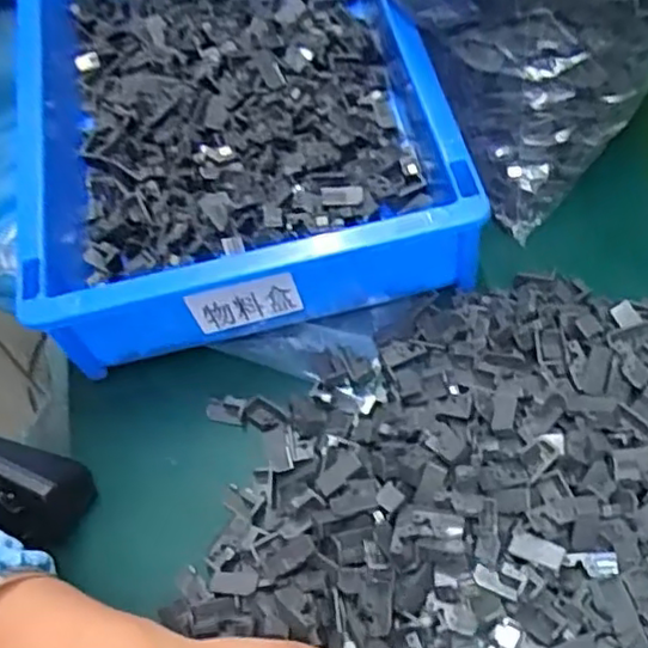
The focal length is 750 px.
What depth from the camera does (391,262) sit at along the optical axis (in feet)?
1.154

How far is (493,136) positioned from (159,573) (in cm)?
27.4

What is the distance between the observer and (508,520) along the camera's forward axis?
0.294 meters

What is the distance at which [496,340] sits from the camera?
35.5cm

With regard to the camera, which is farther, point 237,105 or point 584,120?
point 237,105

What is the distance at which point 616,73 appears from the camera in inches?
15.05

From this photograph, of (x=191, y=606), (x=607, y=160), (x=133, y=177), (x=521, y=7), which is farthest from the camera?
(x=607, y=160)

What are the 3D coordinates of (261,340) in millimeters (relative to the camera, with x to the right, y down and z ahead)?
(-30, 10, 390)

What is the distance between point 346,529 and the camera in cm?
30.6

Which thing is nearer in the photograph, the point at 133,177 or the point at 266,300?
the point at 266,300

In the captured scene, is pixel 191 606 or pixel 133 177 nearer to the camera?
pixel 191 606

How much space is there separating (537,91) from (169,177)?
0.658 feet

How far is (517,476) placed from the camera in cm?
29.5

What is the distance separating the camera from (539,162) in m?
0.398

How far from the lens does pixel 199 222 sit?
41.3 cm

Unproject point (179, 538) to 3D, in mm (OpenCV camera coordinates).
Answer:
(-65, 100, 340)

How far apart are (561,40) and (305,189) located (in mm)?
144

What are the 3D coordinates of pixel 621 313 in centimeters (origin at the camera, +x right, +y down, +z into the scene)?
(13.7, -0.4, 33.5)

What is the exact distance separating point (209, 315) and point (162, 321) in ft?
0.073

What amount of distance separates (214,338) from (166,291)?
0.173 feet

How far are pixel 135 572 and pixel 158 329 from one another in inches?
4.47

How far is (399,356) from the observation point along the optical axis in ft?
1.188

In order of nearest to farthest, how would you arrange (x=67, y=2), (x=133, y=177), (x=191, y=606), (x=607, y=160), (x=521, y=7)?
(x=191, y=606), (x=521, y=7), (x=133, y=177), (x=67, y=2), (x=607, y=160)
